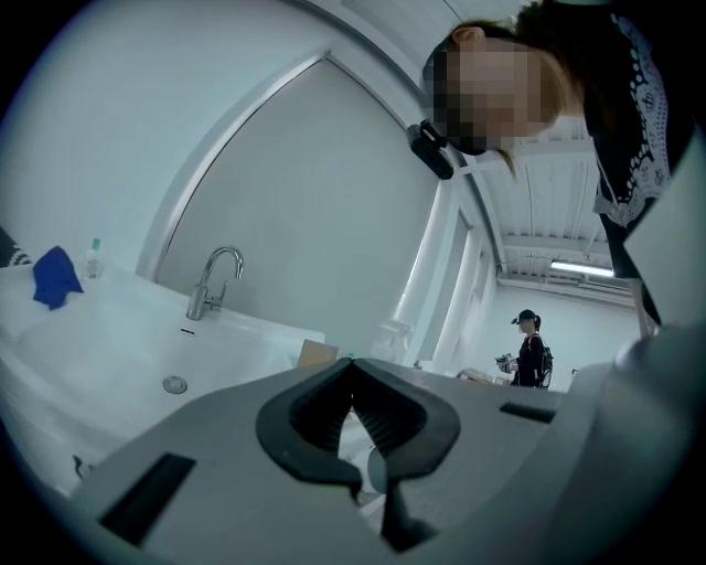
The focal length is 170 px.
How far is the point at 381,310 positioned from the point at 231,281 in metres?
1.003

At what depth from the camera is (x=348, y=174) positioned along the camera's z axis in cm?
90.9

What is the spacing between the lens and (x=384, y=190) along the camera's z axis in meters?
1.096

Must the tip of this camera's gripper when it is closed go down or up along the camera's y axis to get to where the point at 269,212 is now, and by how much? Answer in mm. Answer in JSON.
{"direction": "up", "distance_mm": 375}

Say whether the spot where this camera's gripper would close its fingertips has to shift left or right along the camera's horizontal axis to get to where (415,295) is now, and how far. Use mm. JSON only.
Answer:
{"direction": "right", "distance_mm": 540}

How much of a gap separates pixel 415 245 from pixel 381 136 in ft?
3.051

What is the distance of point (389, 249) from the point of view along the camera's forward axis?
47.75 inches

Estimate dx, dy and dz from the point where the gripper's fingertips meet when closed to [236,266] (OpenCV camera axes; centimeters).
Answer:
(-31.8, -9.3, 28.9)

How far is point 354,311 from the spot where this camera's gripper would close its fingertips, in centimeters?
100.6

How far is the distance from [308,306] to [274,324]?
29.5 cm

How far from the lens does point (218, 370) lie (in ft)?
1.212

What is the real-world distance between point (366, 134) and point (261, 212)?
0.910 meters

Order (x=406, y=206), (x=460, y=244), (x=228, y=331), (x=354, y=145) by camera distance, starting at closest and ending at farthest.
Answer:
(x=228, y=331) → (x=354, y=145) → (x=406, y=206) → (x=460, y=244)

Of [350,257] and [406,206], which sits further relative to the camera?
[406,206]

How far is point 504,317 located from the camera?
2689mm

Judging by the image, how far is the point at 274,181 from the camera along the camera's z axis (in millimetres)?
686

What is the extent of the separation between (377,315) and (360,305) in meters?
0.208

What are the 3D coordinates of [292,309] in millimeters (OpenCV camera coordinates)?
(-309, 150, 847)

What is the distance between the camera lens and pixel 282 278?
31.24 inches

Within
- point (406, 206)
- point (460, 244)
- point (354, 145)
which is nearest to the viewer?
point (354, 145)

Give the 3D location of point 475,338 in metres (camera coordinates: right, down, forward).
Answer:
(2.220, 1.021, 2.488)

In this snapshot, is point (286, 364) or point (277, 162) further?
point (277, 162)

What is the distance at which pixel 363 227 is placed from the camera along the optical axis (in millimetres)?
1038

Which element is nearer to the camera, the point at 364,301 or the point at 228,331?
the point at 228,331

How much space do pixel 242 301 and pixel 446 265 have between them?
1614mm

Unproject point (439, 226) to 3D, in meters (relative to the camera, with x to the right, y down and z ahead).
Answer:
(0.824, -0.509, 1.415)

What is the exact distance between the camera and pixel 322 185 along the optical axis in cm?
83.3
